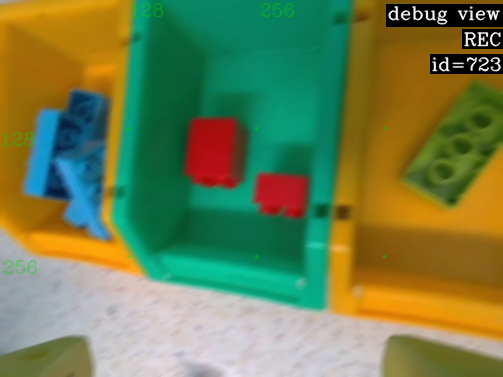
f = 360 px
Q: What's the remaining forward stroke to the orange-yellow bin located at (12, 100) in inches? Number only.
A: 8
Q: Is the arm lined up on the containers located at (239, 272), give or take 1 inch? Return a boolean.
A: false
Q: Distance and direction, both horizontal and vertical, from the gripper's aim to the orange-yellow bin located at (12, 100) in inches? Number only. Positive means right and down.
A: -6, -1
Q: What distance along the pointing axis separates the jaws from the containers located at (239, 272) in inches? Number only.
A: 4
